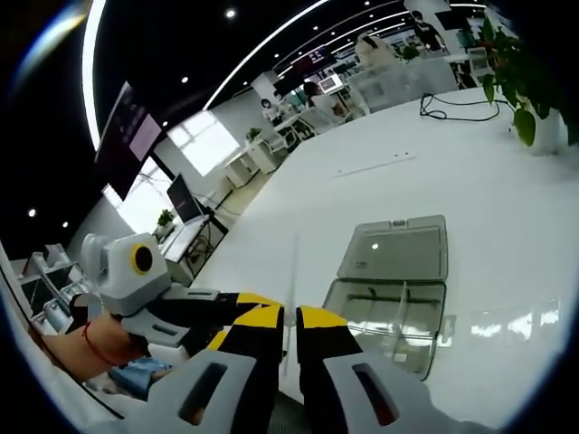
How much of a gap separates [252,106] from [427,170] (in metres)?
6.686

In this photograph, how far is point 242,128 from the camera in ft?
17.863

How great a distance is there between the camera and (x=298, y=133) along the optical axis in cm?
341.6

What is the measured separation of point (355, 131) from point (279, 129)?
280.1cm

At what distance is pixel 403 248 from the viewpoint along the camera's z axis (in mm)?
249

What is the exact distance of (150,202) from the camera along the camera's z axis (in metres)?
3.773

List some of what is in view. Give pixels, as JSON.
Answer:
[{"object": "held divider", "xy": [294, 262]}, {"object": "clear divider", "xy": [403, 308]}]

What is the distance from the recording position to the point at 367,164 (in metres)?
0.522

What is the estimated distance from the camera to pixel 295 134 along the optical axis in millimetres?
3417

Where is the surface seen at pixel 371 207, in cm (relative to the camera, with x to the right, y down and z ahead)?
(17.5, -2.9, 38.7)

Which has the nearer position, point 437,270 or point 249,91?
point 437,270

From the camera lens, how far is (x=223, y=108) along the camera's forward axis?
5.083 meters

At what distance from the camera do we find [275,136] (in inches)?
133.41

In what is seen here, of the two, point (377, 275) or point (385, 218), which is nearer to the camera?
point (377, 275)

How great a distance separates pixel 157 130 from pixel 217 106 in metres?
5.750

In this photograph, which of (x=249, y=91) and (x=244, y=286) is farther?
(x=249, y=91)

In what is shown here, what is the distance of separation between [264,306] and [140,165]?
90.8cm

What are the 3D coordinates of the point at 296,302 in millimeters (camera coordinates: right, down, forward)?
(11, 150, 330)
